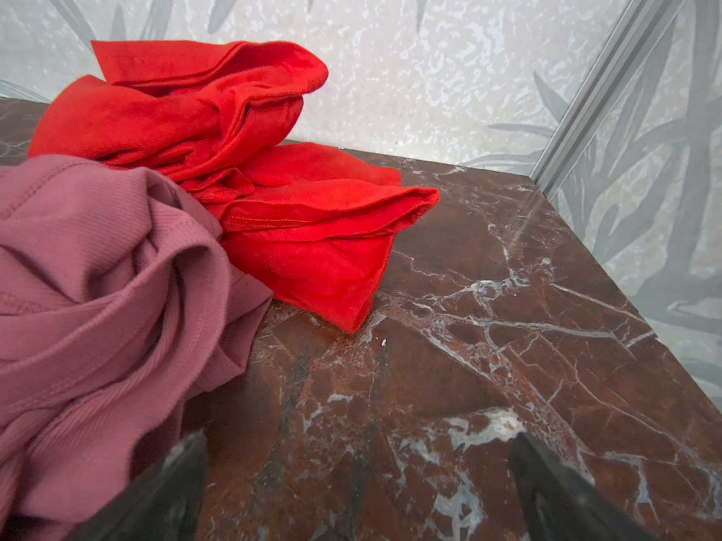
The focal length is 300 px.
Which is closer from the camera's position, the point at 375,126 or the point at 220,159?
the point at 220,159

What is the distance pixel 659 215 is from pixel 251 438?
17.14 inches

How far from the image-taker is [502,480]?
166 mm

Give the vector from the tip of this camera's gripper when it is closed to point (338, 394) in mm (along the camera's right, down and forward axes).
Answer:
(-11, 18, 88)

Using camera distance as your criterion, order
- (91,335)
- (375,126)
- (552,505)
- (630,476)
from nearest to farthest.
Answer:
(552,505), (91,335), (630,476), (375,126)

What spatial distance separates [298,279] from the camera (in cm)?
21.3

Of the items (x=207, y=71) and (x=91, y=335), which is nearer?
(x=91, y=335)

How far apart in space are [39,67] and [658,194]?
2.356 feet

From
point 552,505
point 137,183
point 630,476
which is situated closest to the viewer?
point 552,505

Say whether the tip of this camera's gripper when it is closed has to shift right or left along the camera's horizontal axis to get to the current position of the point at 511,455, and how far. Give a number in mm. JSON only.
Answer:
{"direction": "right", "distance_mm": 50}

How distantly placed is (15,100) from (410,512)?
0.549 m

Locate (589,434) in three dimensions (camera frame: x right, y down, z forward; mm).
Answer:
(144, 97, 194)

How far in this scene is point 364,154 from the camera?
399 mm

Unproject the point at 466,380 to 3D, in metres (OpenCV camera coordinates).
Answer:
(0.070, 0.068, 0.204)

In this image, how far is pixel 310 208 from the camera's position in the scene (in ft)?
0.649

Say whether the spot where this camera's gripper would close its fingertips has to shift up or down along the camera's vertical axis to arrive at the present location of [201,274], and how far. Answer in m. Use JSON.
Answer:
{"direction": "up", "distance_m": 0.049}

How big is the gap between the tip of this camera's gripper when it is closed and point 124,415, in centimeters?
8.7

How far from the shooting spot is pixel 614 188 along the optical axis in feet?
1.254

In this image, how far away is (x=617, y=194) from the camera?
1.241 ft

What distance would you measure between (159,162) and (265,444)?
6.95 inches

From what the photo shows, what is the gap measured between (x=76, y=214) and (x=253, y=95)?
12.6 centimetres

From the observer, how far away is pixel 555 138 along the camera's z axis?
440 millimetres

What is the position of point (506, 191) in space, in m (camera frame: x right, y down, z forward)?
(0.188, -0.096, 0.402)

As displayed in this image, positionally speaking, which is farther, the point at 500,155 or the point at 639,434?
the point at 500,155

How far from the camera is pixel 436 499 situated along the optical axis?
15.5 cm

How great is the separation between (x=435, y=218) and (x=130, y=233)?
0.273 meters

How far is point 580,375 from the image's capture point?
224 millimetres
